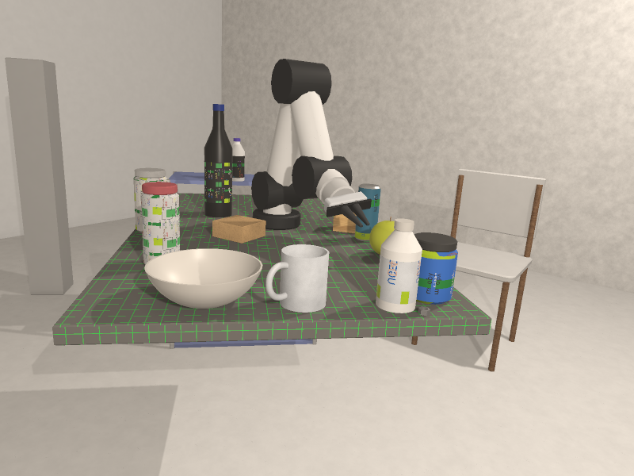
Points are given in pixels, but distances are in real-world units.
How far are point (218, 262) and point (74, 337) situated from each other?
0.825 ft

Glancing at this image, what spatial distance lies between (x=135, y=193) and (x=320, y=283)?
0.581m

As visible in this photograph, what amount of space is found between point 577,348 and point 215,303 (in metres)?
2.317

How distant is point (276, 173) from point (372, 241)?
32.0 cm

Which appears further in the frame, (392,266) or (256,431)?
(256,431)

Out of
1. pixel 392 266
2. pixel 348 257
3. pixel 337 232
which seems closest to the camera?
pixel 392 266

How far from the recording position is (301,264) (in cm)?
69.1

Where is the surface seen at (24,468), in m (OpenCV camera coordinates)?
(-0.889, 0.699, 1.417)

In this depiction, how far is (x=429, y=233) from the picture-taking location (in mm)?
802

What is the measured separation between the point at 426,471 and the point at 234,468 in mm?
612

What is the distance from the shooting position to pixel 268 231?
3.852 ft

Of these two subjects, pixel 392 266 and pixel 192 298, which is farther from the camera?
pixel 392 266

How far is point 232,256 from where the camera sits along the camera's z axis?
2.638ft

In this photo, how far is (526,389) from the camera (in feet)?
6.549

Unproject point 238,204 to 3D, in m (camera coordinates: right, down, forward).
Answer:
(-0.250, -0.107, 1.481)

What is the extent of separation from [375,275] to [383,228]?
13.6 cm

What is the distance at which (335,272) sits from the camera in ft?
2.948

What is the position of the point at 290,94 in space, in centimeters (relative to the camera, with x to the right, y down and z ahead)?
(-5.9, -31.6, 103.2)

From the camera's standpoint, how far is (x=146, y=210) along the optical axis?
832 millimetres

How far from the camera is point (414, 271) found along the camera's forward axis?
2.355ft

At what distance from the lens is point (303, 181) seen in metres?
1.061

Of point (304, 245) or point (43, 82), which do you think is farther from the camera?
point (43, 82)

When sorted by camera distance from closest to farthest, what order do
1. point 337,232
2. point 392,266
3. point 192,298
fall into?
1. point 192,298
2. point 392,266
3. point 337,232
